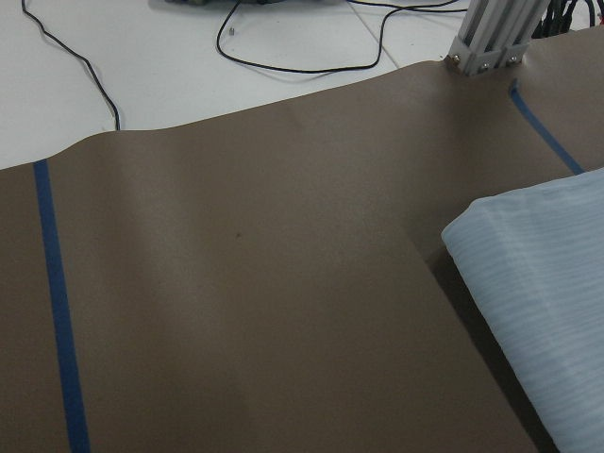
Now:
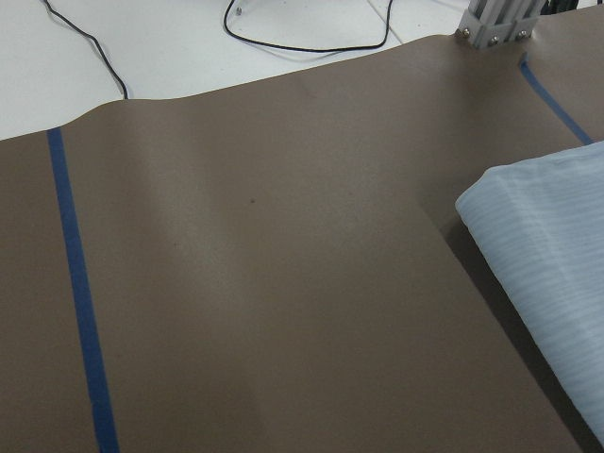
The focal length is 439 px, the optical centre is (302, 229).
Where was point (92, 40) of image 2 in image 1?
[84, 62]
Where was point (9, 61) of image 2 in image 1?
[3, 84]
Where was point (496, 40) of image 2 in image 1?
[486, 66]
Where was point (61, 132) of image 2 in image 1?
[48, 165]
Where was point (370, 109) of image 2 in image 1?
[358, 138]
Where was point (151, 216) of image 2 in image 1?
[136, 251]
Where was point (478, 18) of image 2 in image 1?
[467, 45]
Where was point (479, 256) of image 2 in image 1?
[466, 289]
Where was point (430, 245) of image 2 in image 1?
[416, 279]
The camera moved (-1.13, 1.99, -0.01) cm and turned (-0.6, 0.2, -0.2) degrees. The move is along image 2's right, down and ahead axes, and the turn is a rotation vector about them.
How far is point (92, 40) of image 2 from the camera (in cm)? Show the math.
In image 1: (84, 62)
Lens distortion: small
Without the rotation = (84, 62) rotated by (0.6, -0.2, 0.2) degrees = (82, 56)
Disparity in y = 56 - 40 = 16 px
Pixels from centre = 56 - 229 = -173 px
Depth = (focal length × move down - pixels from centre × move ahead) / disparity = (439 × 1.99 - (-173) × (-0.01)) / 16 = (873.61 - 1.73) / 16 = 871.88 / 16 = 54.5 cm
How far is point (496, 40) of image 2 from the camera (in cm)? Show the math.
In image 1: (486, 66)
Lens distortion: small
Without the rotation = (486, 66) rotated by (0.6, -0.2, 0.2) degrees = (485, 62)
Disparity in y = 62 - 40 = 22 px
Pixels from centre = 62 - 229 = -167 px
Depth = (focal length × move down - pixels from centre × move ahead) / disparity = (439 × 1.99 - (-167) × (-0.01)) / 22 = (873.61 - 1.67) / 22 = 871.94 / 22 = 39.6 cm
